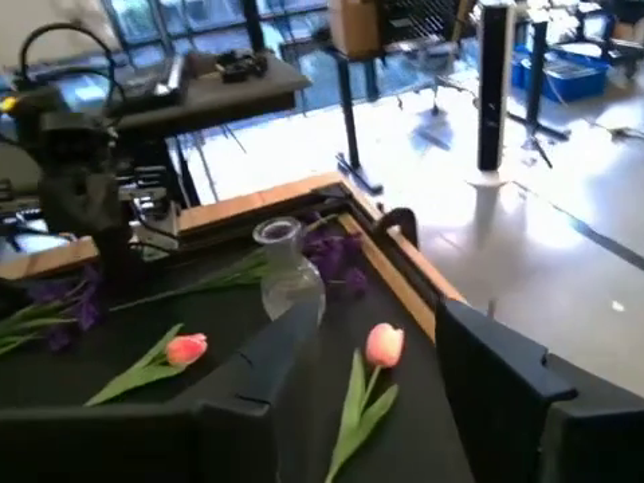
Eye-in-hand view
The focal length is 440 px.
teleop check: sideways distance from claw to the pink tulip at (187, 346) (millimetres)? Just the number. Use signs: + is right. -> -190
Could you work out the full three-part move from my fingertips to the long leaf at (354, 438) (millimetres)? Just the number. Count right and down and forward as positive. -> -3, 252, 215
How far in front of the end effector tip, along its axis, is the pink tulip at (187, 346) (millimetres)? Just the number. -> 322
how far is the pink tulip at (187, 346) off the gripper line vertically in the hand cam
Answer in millimetres. Just the number. Count down as positive. -> 227
